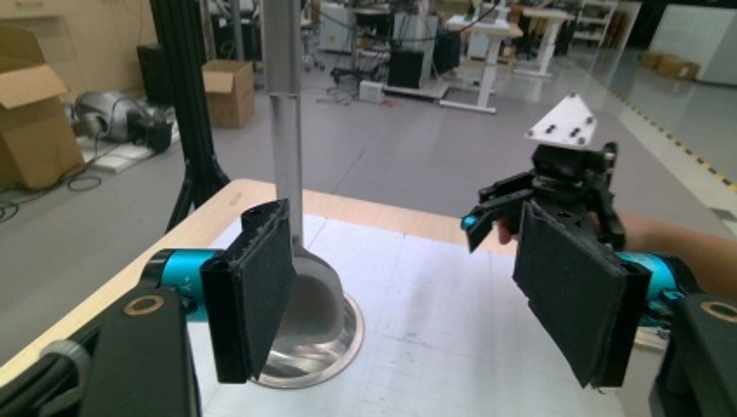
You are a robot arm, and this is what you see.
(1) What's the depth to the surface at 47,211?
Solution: Around 1.59 metres.
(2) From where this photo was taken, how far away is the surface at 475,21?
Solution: Looks like 2.79 metres.
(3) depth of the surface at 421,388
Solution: 0.36 metres, roughly.
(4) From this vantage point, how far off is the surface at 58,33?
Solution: Around 2.17 metres.
